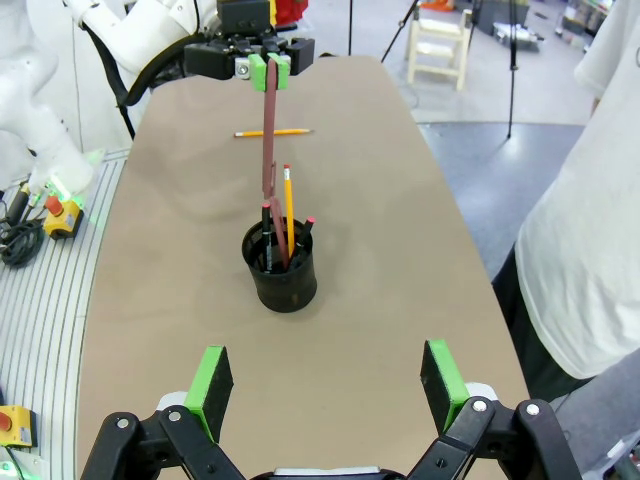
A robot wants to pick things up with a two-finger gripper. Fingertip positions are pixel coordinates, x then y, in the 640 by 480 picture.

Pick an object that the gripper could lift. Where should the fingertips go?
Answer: [[248, 287], [319, 267]]

